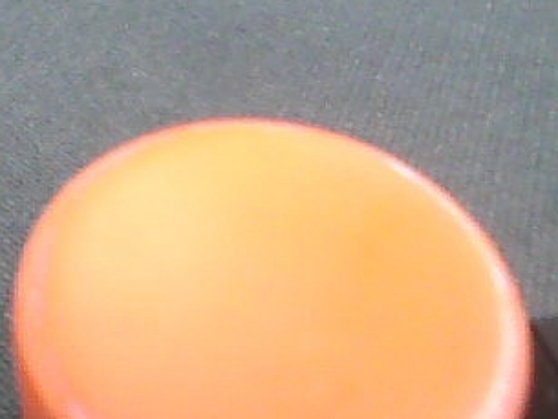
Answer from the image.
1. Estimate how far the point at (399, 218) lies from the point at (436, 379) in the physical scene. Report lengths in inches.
Roughly 0.7in.
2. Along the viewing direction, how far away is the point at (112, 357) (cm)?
7.1cm from the camera.
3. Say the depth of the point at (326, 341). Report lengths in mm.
It's roughly 75mm from the lens.
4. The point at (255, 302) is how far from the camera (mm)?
I'd estimate 77mm.
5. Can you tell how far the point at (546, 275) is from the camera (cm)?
Estimated at 18.0cm.
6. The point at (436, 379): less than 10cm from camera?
Yep.
